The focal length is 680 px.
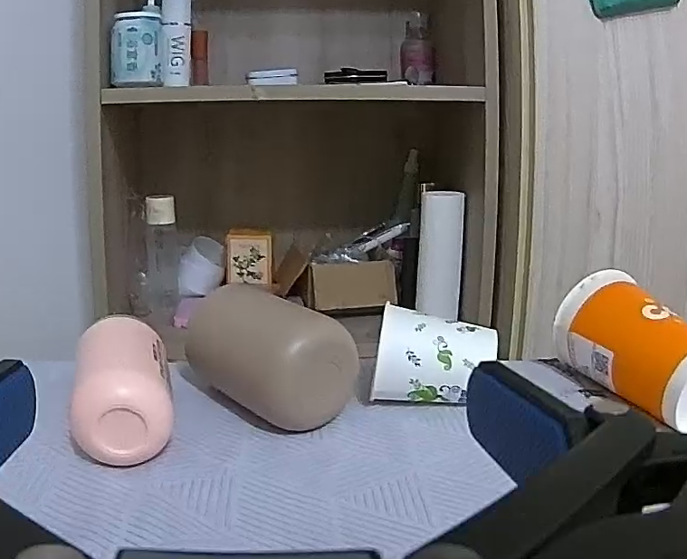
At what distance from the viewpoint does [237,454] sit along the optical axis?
1.256 feet

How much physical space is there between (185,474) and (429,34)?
2.720ft

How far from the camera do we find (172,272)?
0.94 m

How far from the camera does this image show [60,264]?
1.10m

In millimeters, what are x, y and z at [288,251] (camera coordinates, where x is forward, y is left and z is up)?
(1054, 86, 44)

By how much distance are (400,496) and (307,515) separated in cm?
5.2

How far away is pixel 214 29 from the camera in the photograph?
0.97 m

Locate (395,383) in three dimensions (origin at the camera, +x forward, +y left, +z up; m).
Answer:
(0.442, -0.035, -0.068)

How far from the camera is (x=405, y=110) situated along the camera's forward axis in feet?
3.38

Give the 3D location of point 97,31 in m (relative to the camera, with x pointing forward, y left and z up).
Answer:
(0.704, 0.280, 0.285)

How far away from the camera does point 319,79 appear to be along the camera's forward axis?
1.01 m

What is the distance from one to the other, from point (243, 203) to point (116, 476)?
2.401 feet

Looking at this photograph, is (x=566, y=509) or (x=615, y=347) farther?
(x=615, y=347)

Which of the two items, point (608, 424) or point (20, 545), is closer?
point (20, 545)

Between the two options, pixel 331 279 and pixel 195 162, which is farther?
pixel 195 162

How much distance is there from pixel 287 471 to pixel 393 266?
0.59 metres

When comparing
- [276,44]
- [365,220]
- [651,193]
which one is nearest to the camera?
[651,193]

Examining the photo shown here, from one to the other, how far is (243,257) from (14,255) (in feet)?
1.47

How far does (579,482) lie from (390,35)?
1.01m

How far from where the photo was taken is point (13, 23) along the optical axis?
1.00 meters

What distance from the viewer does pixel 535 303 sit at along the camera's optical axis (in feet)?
2.56

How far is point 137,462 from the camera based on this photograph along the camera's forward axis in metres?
0.35

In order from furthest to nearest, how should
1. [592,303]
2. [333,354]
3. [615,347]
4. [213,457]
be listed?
[592,303]
[615,347]
[333,354]
[213,457]
